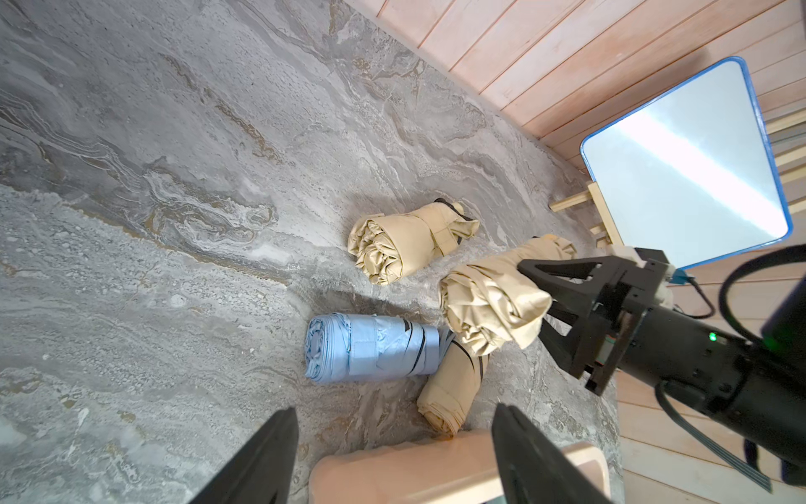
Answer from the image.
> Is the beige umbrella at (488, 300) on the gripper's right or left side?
For the beige umbrella at (488, 300), it's right.
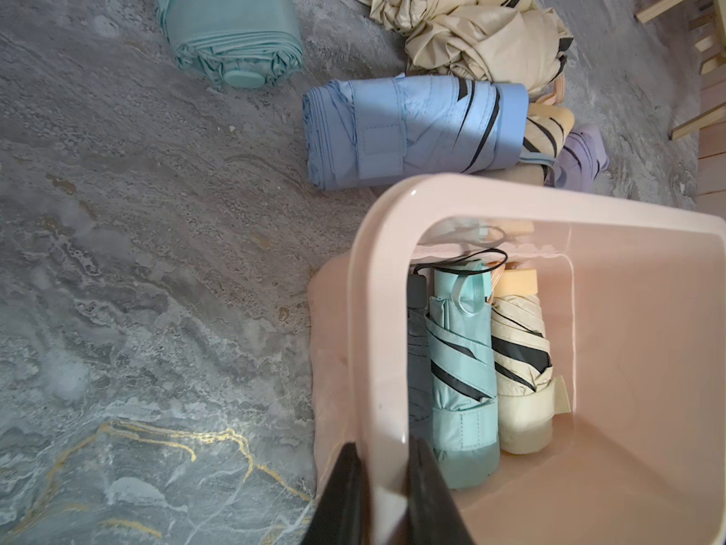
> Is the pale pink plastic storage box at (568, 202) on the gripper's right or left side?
For the pale pink plastic storage box at (568, 202), it's right.
